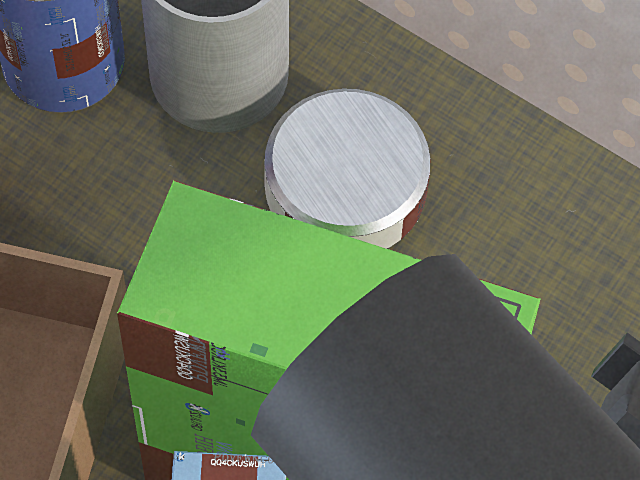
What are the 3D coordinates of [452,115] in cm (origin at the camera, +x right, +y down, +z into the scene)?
(7.1, -6.6, 118.8)

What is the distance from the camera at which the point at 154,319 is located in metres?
0.902

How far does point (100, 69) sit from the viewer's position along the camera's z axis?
1.157m

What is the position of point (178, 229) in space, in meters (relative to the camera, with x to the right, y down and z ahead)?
(-0.058, -0.004, 0.920)

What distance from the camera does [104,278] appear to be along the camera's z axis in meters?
1.066

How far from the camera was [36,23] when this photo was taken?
1097 mm

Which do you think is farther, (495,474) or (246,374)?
(246,374)

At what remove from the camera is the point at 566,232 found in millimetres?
1160

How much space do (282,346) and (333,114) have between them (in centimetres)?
27.2

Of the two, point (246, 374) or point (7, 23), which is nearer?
point (246, 374)

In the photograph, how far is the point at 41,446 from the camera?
110.2 centimetres

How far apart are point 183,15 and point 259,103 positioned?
101 millimetres

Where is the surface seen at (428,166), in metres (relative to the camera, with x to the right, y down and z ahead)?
(0.056, -0.038, 1.139)

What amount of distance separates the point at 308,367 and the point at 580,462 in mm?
74

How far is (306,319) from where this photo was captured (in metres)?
0.903

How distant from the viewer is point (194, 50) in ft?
3.626

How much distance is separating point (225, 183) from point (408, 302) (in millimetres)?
593

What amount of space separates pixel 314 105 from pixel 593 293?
0.173m

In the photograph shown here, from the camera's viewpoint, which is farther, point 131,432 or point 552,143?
point 552,143

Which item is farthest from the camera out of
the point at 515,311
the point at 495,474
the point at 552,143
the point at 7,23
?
the point at 552,143

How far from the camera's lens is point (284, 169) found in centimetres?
113.3

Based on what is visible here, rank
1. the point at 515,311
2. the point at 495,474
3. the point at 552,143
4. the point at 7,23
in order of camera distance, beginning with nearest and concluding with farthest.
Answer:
the point at 495,474 < the point at 515,311 < the point at 7,23 < the point at 552,143

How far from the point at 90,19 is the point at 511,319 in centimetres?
55.2
